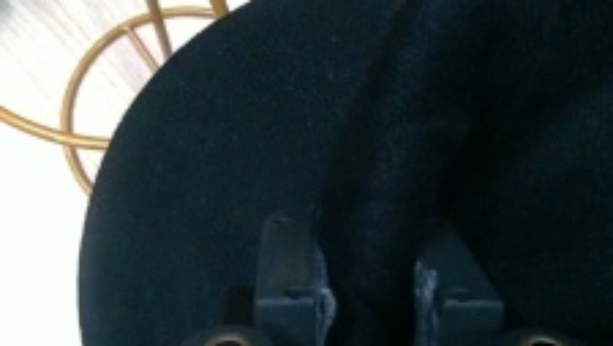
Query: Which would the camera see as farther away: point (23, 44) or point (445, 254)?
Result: That's point (23, 44).
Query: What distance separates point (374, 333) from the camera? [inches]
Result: 3.4 in or so.
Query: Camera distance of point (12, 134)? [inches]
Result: It's roughly 15.0 in from the lens.
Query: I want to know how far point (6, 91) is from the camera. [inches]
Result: I'd say 15.3 in.
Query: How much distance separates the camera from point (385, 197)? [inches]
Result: Depth: 3.5 in.
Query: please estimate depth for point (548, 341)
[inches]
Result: Its depth is about 2.9 in.
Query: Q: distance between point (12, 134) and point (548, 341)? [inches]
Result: Looks like 15.0 in.
